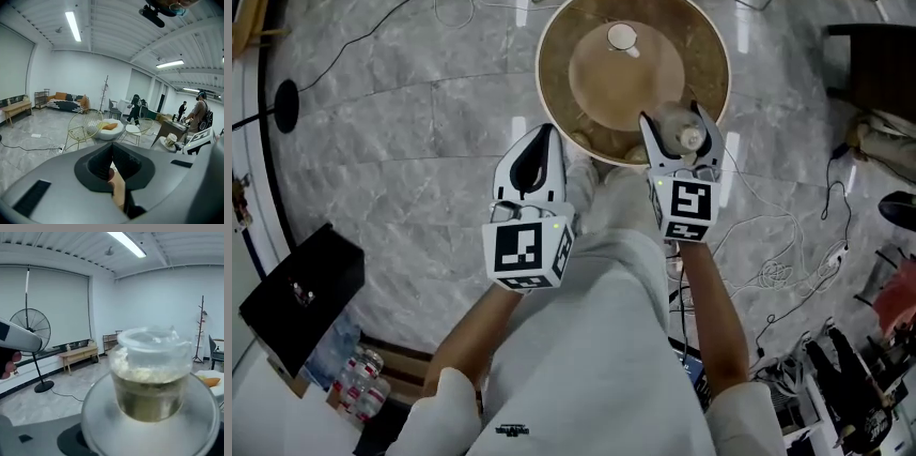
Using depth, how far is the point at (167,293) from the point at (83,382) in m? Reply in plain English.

The point at (83,382) lies at a distance from the point at (167,293) of about 3.12 m.

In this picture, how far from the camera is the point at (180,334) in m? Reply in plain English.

From where the picture was taken, the point at (180,334) is about 2.55 m away.

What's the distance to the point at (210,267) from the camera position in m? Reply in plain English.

The camera's distance to the point at (210,267) comes out to 1.68 m.

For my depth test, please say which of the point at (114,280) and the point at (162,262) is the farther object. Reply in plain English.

Between the point at (114,280) and the point at (162,262), the one lying at greater depth is the point at (114,280).

